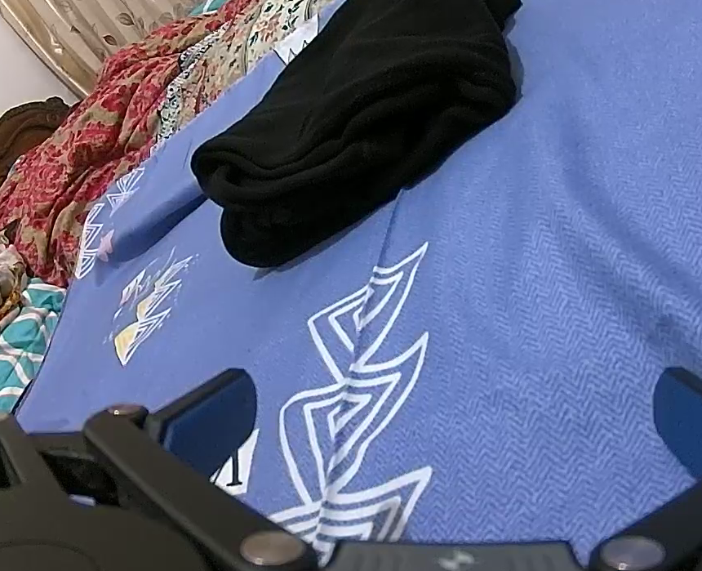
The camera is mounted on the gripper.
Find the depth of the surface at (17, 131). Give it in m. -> 1.313
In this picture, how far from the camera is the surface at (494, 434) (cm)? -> 16.4
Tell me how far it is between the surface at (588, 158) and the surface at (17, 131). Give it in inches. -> 58.9
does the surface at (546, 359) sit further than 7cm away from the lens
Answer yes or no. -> yes
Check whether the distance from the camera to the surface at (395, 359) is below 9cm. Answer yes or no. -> no
